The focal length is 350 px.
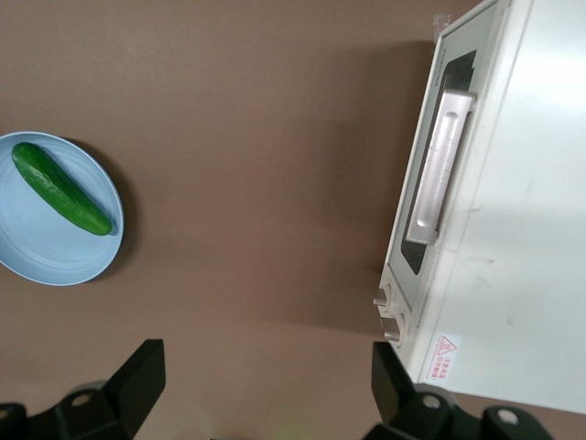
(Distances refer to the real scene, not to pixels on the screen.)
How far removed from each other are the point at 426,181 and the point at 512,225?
80mm

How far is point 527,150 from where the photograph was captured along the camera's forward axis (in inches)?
10.99

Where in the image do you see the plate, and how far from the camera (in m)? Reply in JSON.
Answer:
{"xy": [37, 262], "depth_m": 0.541}

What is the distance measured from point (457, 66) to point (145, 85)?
0.389m

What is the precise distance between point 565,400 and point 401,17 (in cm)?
46.5

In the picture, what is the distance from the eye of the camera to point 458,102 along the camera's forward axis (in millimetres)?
288

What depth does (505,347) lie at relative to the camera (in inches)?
13.00

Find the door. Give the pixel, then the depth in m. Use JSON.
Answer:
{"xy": [417, 183], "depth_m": 0.318}

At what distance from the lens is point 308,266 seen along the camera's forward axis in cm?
54.1

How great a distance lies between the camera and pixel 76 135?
0.496 m

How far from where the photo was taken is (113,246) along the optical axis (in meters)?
0.524

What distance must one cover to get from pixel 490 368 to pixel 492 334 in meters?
0.038

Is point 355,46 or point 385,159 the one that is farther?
point 385,159

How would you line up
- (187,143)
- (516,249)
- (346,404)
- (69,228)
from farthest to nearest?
(346,404)
(69,228)
(187,143)
(516,249)

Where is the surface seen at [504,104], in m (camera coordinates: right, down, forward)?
(0.161, -0.090, 0.271)

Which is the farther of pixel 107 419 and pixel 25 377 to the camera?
pixel 25 377

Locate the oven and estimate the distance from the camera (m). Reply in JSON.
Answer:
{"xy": [521, 229], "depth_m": 0.297}

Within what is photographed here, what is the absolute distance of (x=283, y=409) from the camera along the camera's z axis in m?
0.618

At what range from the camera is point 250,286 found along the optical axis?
1.816ft

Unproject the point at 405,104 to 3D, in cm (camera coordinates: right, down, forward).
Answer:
(14.5, -15.7, 47.3)
